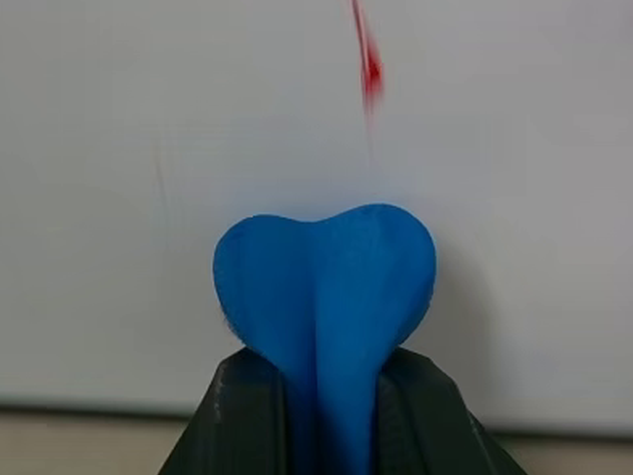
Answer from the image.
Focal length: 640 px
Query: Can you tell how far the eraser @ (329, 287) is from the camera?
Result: Roughly 9.0 centimeters from the viewpoint.
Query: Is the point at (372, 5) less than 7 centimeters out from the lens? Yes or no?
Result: no
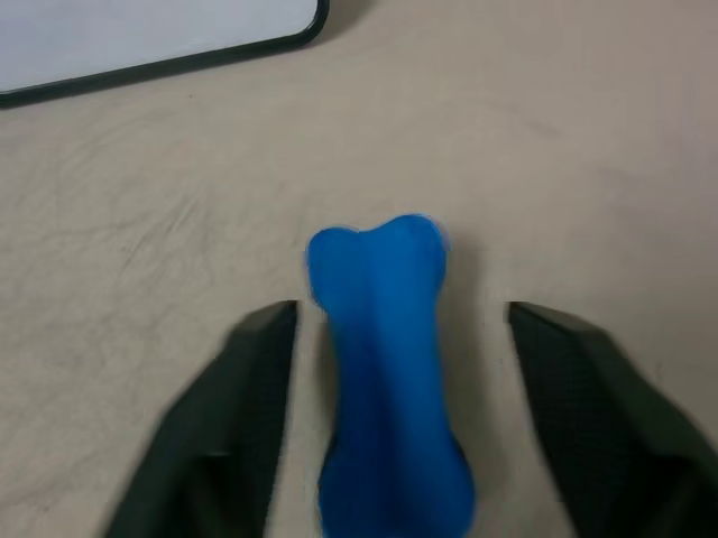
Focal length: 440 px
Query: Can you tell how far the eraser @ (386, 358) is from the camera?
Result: Roughly 9.8 centimeters from the viewpoint.
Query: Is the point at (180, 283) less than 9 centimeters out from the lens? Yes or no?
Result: no
